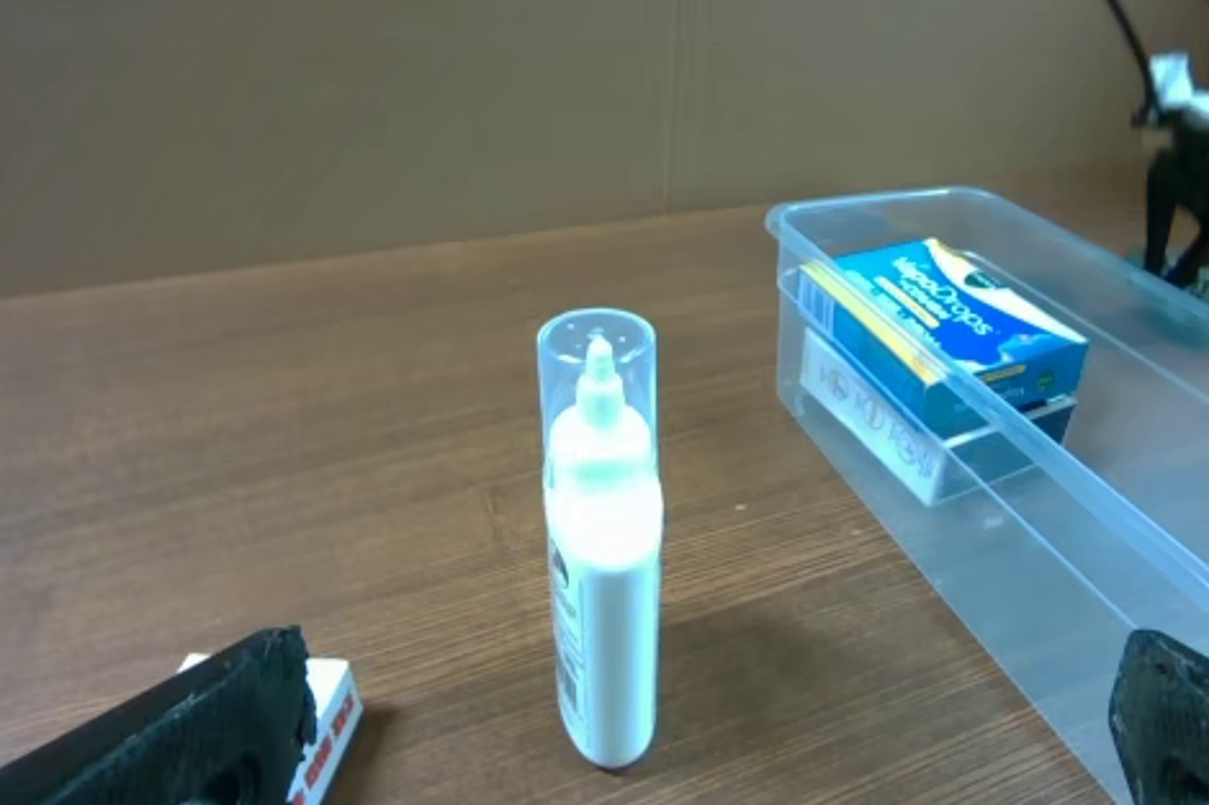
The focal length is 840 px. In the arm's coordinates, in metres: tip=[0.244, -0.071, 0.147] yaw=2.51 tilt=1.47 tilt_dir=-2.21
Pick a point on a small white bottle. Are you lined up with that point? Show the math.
Small white bottle: at (598, 345)
Where the gripper would land, going straight down: below the image
Gap right in the image ~ -0.026 m
Gap up in the image ~ 0.112 m
Image right, in the arm's axes = (cos(yaw), sin(yaw)) = (cos(2.51), sin(2.51)) = (-0.807, 0.590)
Image up, in the arm's axes = (-sin(yaw), cos(yaw)) = (-0.590, -0.807)
Move = gap right * image right + gap up * image up = -0.026 * (-0.807, 0.590) + 0.112 * (-0.590, -0.807) = (-0.045, -0.106) m
Target = tip + move = (0.244, -0.071) + (-0.045, -0.106) = (0.199, -0.177) m
Length of the move = sqrt((-0.045)**2 + (-0.106)**2) = 0.115 m
Lined up (within 0.02 m)? 0.115 >= 0.02, so no
